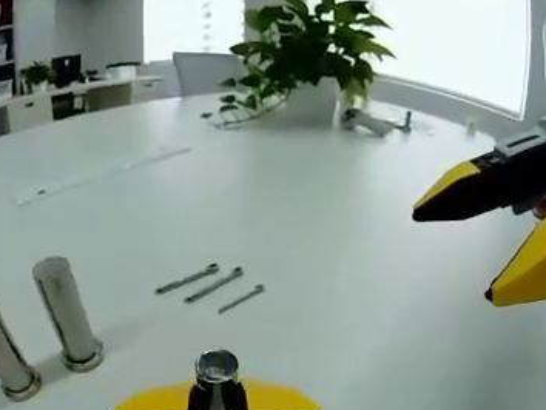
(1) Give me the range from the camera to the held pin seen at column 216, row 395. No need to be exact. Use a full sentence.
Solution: The range from the camera to the held pin seen at column 216, row 395 is 92 mm.
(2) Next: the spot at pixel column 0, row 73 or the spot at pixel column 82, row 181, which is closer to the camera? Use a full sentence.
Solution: Of the spot at pixel column 0, row 73 and the spot at pixel column 82, row 181, the shallower in depth is the spot at pixel column 82, row 181.
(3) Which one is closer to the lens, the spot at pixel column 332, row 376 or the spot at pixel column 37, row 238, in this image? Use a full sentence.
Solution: Depth-wise, of the spot at pixel column 332, row 376 and the spot at pixel column 37, row 238, the nearer is the spot at pixel column 332, row 376.
